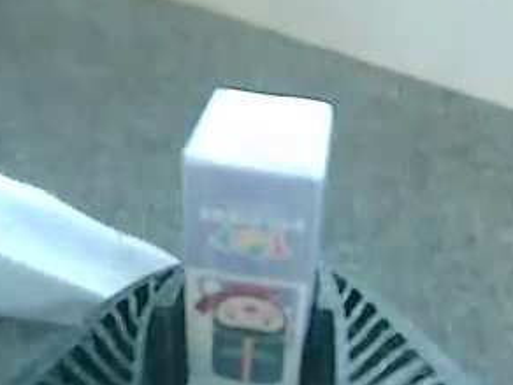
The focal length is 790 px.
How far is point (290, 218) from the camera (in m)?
0.10
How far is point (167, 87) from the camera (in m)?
0.50
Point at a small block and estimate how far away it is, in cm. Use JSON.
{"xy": [255, 275], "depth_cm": 11.0}
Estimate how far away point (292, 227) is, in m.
0.10
